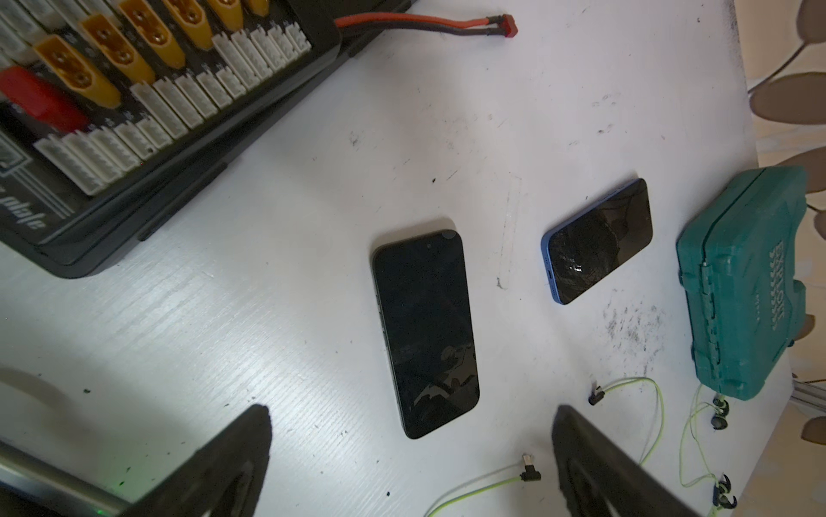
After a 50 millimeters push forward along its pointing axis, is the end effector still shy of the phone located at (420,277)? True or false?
True
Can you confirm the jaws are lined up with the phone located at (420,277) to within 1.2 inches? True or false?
True
